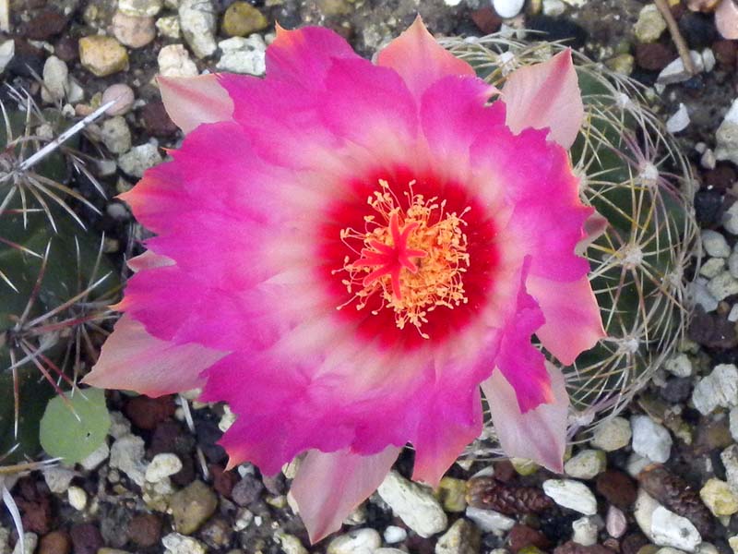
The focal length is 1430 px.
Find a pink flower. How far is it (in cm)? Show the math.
Pixel: (363, 262)
Endpoints: (87, 380), (577, 181)
Size in the image = √((577 - 87)² + (380 - 181)²) = 529 px
Actual size ≈ 7.2 cm
Distance = focal length × actual size / size in the image = 1430 × 7.2 / 529 = 19.5 cm
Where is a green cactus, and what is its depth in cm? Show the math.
Pixel: (631, 234)
Endpoints: (583, 56), (646, 381)
Size in the image = √((646 - 583)² + (381 - 56)²) = 331 px
Actual size ≈ 5.0 cm
Distance = focal length × actual size / size in the image = 1430 × 5.0 / 331 = 21.6 cm
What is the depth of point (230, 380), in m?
0.191
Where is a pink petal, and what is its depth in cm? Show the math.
Pixel: (524, 355)
Endpoints: (526, 262), (528, 410)
Size in the image = √((528 - 526)² + (410 - 262)²) = 148 px
Actual size ≈ 1.8 cm
Distance = focal length × actual size / size in the image = 1430 × 1.8 / 148 = 17.4 cm
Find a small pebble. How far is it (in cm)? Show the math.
Pixel: (413, 504)
Endpoints: (385, 479), (444, 530)
Size in the image = √((444 - 385)² + (530 - 479)²) = 78 px
Actual size ≈ 1.3 cm
Distance = focal length × actual size / size in the image = 1430 × 1.3 / 78 = 23.8 cm
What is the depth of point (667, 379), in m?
0.243
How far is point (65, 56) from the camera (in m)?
0.261
